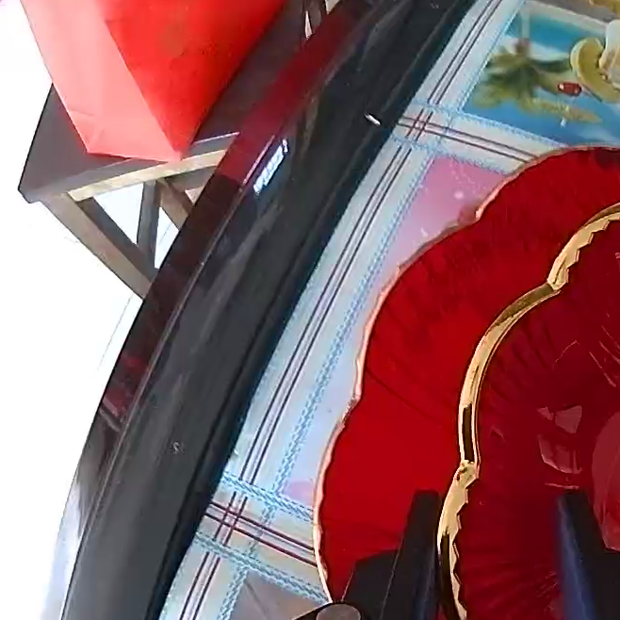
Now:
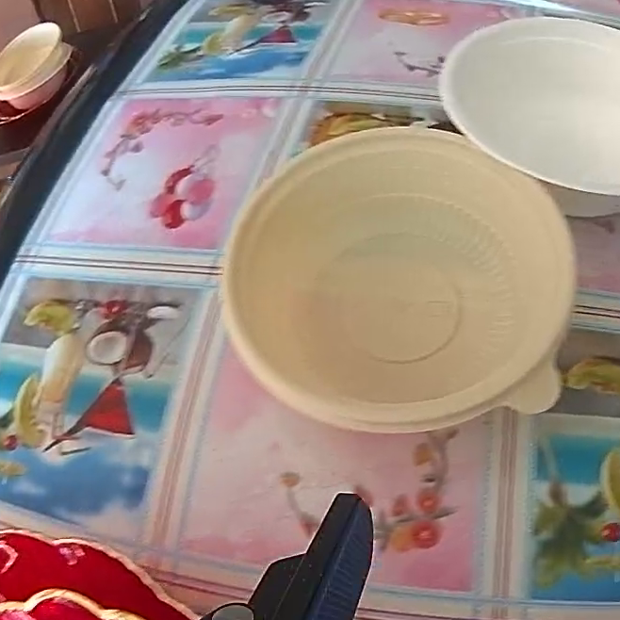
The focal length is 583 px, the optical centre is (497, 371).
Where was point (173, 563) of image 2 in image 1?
out of view
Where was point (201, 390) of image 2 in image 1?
out of view
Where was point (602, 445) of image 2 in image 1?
out of view
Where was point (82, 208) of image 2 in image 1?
out of view
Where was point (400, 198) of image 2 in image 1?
out of view
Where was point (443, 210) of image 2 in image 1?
out of view
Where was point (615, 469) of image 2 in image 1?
out of view
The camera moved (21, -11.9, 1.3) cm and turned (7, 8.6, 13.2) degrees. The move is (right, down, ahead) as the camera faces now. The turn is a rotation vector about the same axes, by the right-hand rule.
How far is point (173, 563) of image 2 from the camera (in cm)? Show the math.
Match in image 1: out of view, so can't triangulate
Depth by eye: about 20.2 cm
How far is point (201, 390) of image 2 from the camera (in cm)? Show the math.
Match in image 1: out of view, so can't triangulate
Depth by eye: about 23.6 cm
